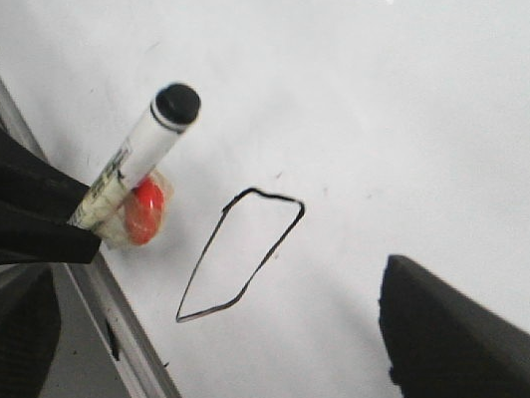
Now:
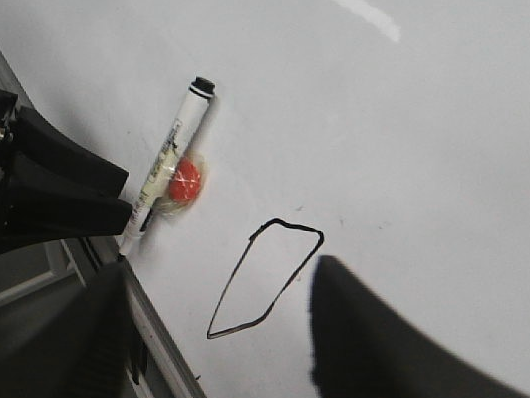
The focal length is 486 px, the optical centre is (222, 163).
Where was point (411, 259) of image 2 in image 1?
[406, 232]
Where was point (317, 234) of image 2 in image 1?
[298, 205]
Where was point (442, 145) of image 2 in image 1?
[445, 96]
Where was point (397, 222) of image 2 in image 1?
[390, 189]
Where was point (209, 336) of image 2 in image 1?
[178, 320]
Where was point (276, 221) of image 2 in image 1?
[252, 190]
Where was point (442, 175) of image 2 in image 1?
[445, 132]
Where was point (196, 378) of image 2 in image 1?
[164, 366]
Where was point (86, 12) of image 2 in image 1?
out of view
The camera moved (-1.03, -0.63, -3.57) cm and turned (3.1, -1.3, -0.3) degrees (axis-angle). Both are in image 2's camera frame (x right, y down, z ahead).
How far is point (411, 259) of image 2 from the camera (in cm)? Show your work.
Match in image 1: (406, 232)
Lens distortion: small
With the camera's turn undone = (406, 232) rotated by (-3.1, 1.3, 0.3) degrees = (420, 261)
Parallax in x = 420 - 411 = 9 px, too small to triangulate
Depth by eye ≈ 22.1 cm
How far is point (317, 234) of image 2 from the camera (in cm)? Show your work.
Match in image 1: (298, 205)
Lens distortion: small
With the camera's turn undone = (298, 205) rotated by (-3.1, 1.3, 0.3) degrees = (310, 232)
Parallax in x = 310 - 317 = -7 px, too small to triangulate
Depth by eye ≈ 25.5 cm
